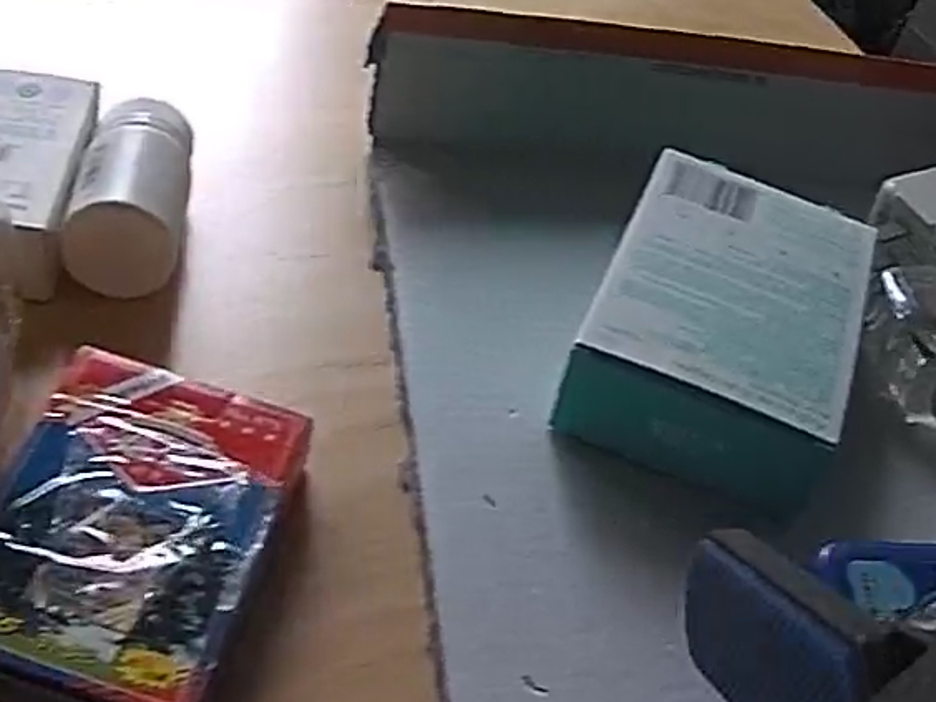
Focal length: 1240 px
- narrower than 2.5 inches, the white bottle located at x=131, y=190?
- Yep
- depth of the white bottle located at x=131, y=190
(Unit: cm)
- 31.6 centimetres
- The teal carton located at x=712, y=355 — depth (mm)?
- 285 millimetres
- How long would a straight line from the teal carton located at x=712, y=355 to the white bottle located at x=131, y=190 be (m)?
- 0.151 metres
